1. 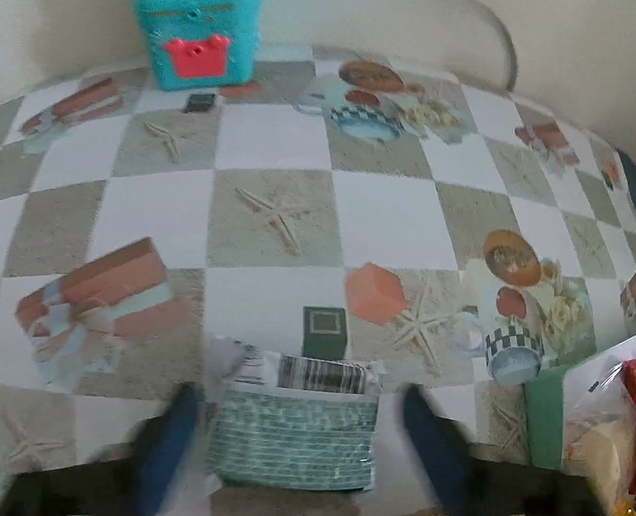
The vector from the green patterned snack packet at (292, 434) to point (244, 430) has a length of 1.7cm.
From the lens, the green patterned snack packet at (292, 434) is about 10.1cm away.
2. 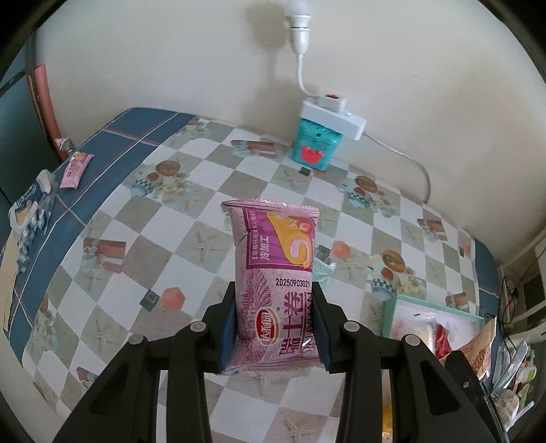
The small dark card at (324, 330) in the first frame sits 14.5cm from the camera.
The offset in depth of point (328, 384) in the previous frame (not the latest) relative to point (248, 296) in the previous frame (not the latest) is -3.5cm.
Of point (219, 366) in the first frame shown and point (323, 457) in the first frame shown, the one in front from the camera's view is point (323, 457) in the first frame shown.
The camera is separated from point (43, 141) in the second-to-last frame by 16.9cm.
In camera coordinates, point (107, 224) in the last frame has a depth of 26.0cm.
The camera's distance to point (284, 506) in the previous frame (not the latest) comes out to 11.0cm.
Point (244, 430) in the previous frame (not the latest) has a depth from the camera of 9.8cm.
